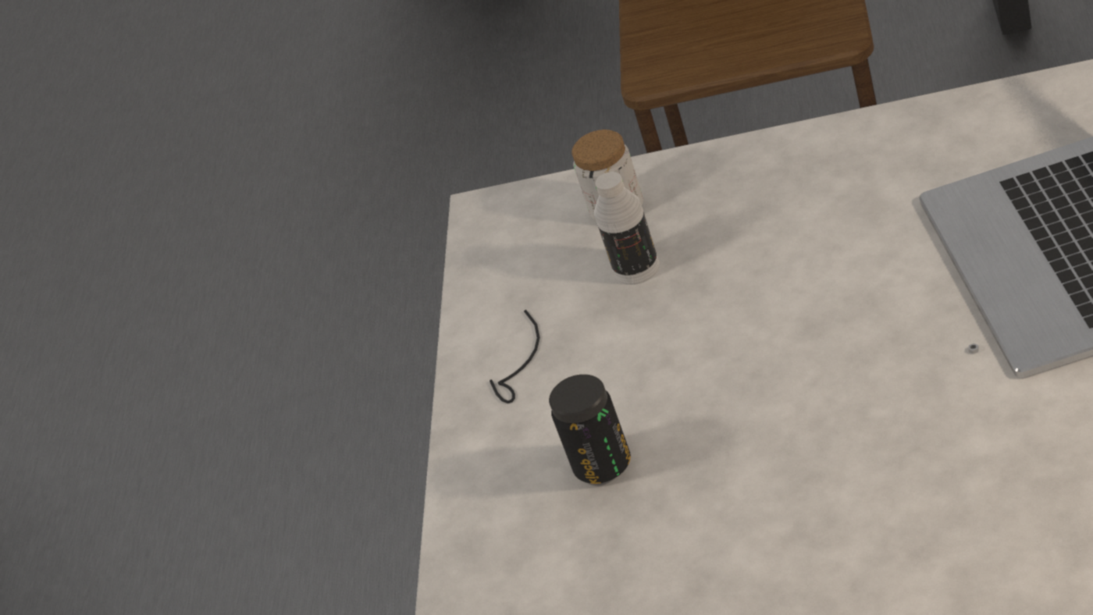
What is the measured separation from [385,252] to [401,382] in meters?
0.41

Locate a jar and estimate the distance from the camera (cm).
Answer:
[589, 428], 194.1 cm

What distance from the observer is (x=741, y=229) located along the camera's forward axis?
224.1 centimetres

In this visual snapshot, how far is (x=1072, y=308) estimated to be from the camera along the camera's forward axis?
1.99 metres

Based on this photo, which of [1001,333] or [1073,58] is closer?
[1001,333]

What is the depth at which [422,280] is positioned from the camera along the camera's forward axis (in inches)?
152.29

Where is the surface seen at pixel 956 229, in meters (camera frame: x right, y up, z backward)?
(0.451, 0.086, -2.122)

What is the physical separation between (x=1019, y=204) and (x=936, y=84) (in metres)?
1.81

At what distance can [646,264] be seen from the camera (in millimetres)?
2205

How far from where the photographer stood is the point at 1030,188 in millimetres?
2137

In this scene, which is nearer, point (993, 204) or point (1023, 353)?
point (1023, 353)

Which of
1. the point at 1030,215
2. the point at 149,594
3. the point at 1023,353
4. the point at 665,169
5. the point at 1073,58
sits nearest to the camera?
the point at 1023,353

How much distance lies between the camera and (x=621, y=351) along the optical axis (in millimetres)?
2141

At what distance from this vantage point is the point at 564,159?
13.253ft

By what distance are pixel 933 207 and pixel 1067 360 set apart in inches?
11.32

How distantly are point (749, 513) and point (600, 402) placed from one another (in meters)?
0.18

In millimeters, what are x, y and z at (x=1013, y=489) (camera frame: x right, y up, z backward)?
(447, -174, -1845)

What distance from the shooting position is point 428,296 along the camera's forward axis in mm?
3827
